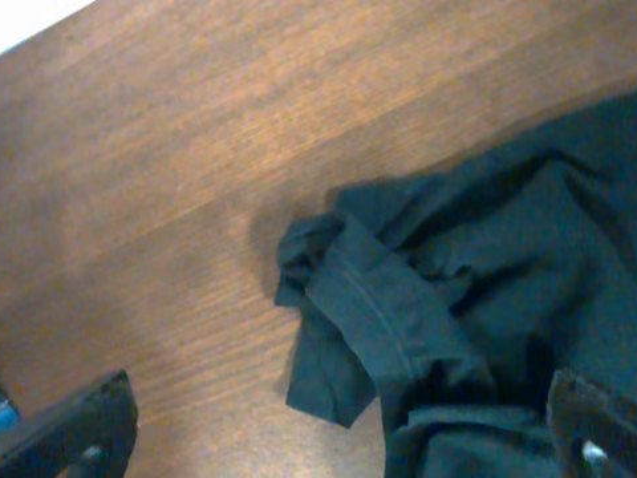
For point (607, 278) versus point (603, 433), the deeper object is point (607, 278).
As far as I can tell, point (635, 314) is twenty centimetres from the camera.
The distance separating point (522, 369) and point (187, 225) is roughly twenty centimetres.
From the viewpoint of this photo, point (288, 333) is twenty-four centimetres away.
As far as I can tell, point (187, 225) is twenty-six centimetres from the camera.
The range from the camera to point (463, 201) is twenty-two centimetres.
The segment joining point (463, 201) and point (607, 278) has a length of eight centimetres.
The distance from the camera to point (522, 369) comes out to twenty-one centimetres.
